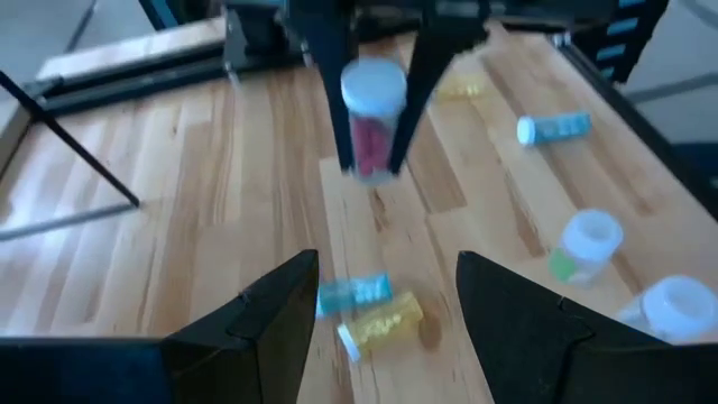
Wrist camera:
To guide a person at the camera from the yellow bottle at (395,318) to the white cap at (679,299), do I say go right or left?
right
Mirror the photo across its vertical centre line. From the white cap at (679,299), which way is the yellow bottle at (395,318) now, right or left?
right
